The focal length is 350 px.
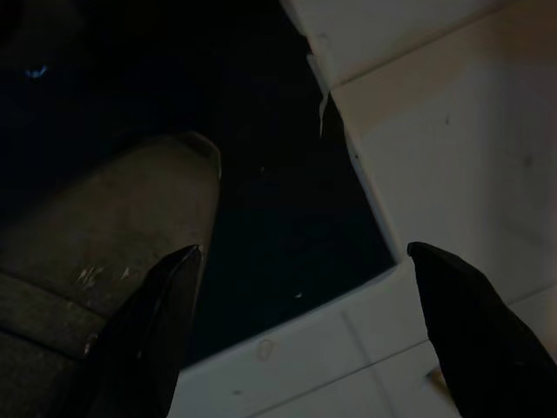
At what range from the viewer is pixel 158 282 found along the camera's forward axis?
8.6 centimetres

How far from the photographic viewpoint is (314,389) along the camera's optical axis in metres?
0.751

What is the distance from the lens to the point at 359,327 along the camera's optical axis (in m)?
0.712

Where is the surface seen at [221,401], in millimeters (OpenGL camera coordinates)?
(-127, -433, -774)

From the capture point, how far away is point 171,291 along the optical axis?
8.5cm

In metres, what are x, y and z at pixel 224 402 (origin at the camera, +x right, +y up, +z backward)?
(-0.119, -0.436, -0.773)

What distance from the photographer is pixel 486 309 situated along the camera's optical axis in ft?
0.251

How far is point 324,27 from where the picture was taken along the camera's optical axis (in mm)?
550

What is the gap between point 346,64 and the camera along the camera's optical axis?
0.571m

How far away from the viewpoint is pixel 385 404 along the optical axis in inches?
30.54

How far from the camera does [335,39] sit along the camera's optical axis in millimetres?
559
